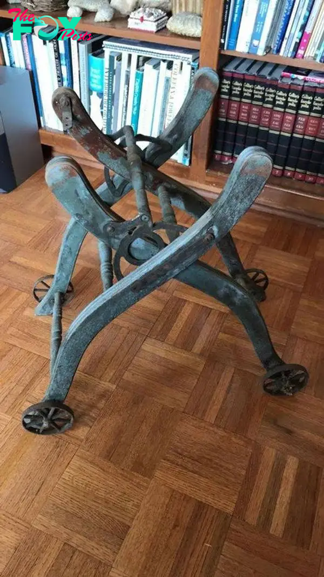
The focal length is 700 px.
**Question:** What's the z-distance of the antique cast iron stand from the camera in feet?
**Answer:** 4.4

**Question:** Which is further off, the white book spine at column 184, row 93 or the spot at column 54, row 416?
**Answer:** white book spine at column 184, row 93

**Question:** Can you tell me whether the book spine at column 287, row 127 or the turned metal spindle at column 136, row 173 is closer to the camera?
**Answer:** turned metal spindle

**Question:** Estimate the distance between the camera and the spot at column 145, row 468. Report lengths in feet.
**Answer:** 4.9

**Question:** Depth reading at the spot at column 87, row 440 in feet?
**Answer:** 5.0

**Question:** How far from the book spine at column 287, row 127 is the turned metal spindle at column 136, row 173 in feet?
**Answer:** 2.6

